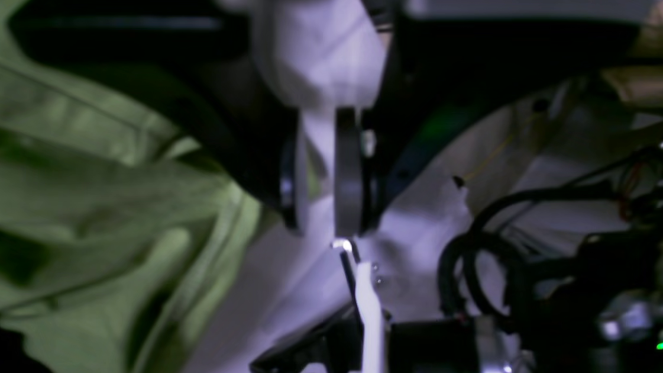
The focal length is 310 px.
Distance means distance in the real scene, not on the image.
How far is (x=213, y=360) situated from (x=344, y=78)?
0.215 metres

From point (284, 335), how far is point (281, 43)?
8.26 inches

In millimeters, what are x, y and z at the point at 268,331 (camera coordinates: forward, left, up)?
(238, 48, -110)

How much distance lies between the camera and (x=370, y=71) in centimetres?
23.0

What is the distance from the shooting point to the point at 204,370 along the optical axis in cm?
21.4

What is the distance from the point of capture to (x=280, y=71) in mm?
194

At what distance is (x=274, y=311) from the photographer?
23.6 cm

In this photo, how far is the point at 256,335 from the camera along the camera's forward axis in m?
0.233

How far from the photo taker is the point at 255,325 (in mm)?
230

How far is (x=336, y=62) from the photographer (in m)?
0.213

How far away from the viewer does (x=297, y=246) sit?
23.1cm

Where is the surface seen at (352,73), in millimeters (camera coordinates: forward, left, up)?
(222, -15, 78)

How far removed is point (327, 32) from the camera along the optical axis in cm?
20.3

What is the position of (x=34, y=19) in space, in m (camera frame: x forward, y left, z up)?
(0.036, 0.034, 0.019)
